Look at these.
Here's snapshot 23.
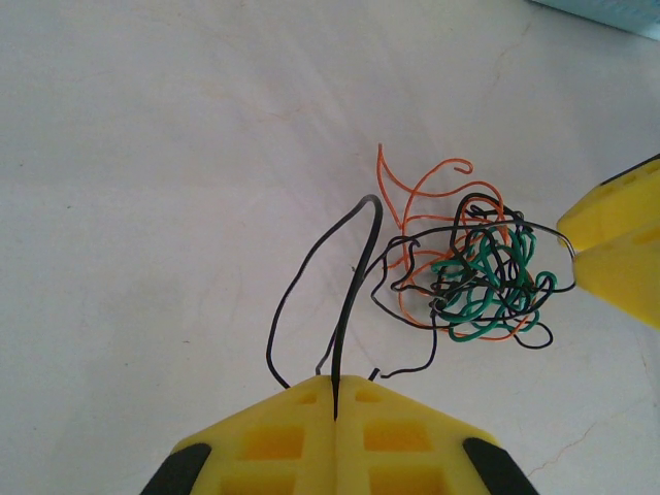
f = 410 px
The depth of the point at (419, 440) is 70 mm.
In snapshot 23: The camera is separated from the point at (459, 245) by 254 mm.
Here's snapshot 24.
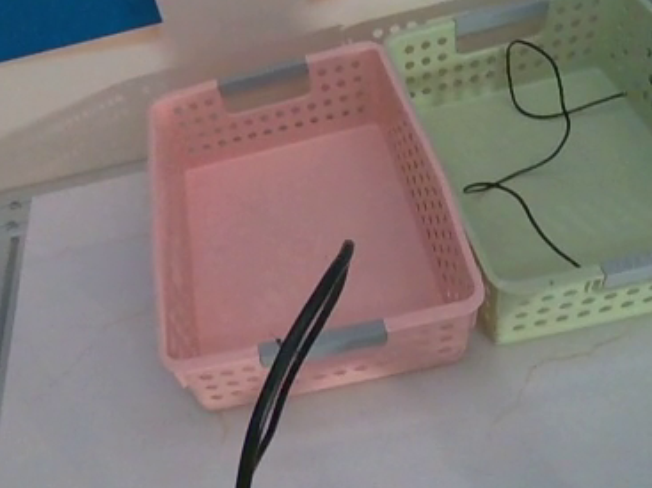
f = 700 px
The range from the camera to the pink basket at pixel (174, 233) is 561 mm.
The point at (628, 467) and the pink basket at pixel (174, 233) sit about 360 mm from each other.
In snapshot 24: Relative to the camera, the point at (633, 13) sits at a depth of 628 mm.
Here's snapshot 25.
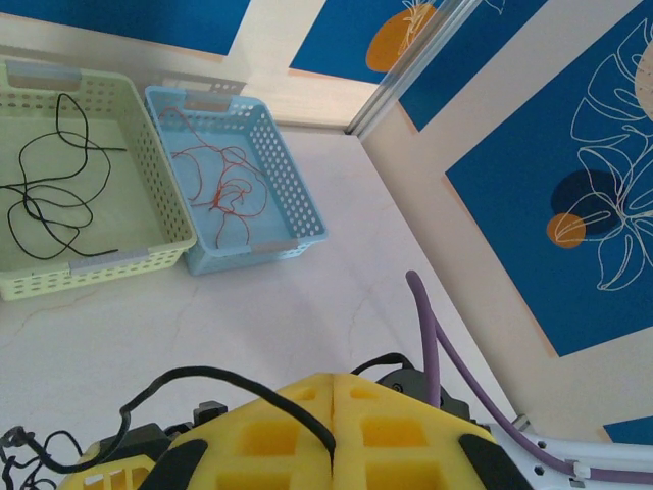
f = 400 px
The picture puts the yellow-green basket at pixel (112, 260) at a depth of 433 mm.
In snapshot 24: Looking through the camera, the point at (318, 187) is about 632 mm away.
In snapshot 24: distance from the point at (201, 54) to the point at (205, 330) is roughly 266 mm
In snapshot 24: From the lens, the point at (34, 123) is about 669 mm away.
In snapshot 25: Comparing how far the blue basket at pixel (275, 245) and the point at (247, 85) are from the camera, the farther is the point at (247, 85).
